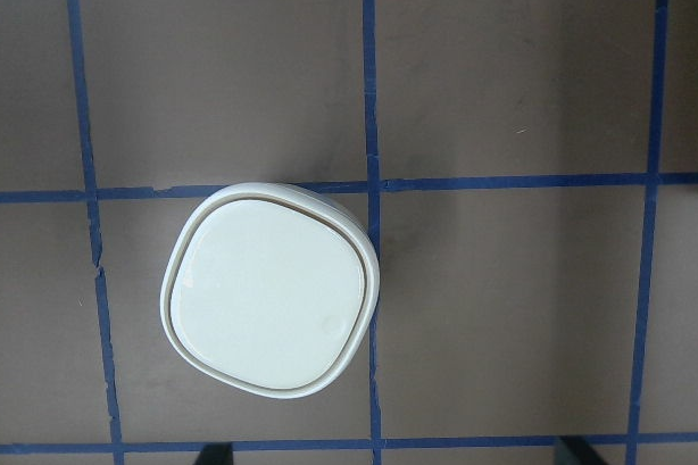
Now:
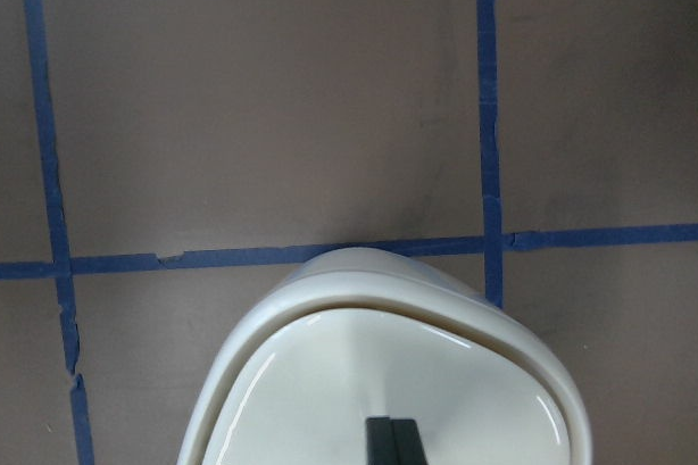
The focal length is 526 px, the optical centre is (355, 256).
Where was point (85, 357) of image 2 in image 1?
[105, 255]
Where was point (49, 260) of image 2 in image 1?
[82, 190]
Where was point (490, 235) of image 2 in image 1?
[371, 181]
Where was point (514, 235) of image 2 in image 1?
[387, 181]
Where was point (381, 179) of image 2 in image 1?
[300, 141]
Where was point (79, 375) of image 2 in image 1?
[101, 268]
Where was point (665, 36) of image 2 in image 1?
[485, 53]
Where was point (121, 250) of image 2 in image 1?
[130, 184]
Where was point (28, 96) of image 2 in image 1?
[71, 80]
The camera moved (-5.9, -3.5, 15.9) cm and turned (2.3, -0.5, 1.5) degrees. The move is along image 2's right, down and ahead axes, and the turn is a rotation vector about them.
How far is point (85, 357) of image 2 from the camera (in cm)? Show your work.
In image 1: (105, 255)
Lens distortion: small
Corrected for the turn = (105, 255) rotated by (-2.3, 0.5, -1.5) degrees = (111, 283)
Disparity in y = 283 - 357 = -74 px
Pixels from centre = 283 - 256 = 27 px
Depth = (focal length · move down - pixels from centre · move ahead) / disparity = (526 · (-3.5) - 27 · 15.9) / (-74) = (-1841 - 429.3) / (-74) = -2270.3 / (-74) = 30.7 cm
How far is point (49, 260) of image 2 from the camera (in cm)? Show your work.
In image 1: (82, 190)
Lens distortion: small
Corrected for the turn = (82, 190) rotated by (-2.3, 0.5, -1.5) degrees = (88, 219)
Disparity in y = 219 - 260 = -41 px
Pixels from centre = 219 - 256 = -37 px
Depth = (focal length · move down - pixels from centre · move ahead) / disparity = (526 · (-3.5) - (-37) · 15.9) / (-41) = (-1841 - (-588.3)) / (-41) = -1252.7 / (-41) = 30.6 cm
